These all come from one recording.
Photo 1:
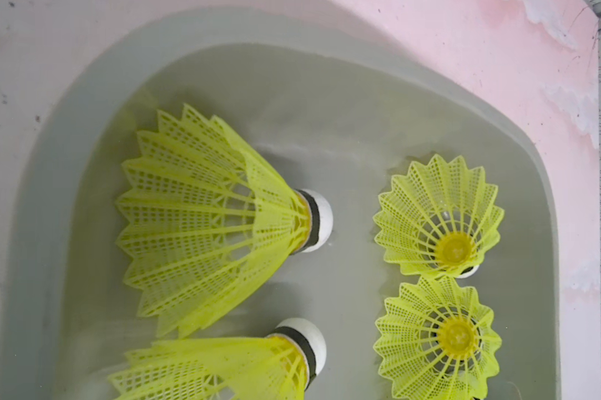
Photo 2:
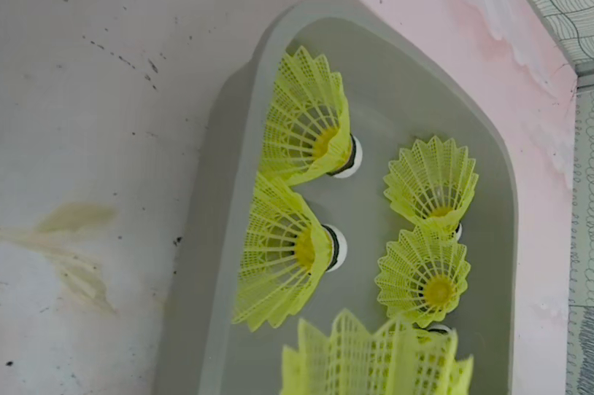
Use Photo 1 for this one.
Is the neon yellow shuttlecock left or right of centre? Right.
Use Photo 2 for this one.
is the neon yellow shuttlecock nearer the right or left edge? Right.
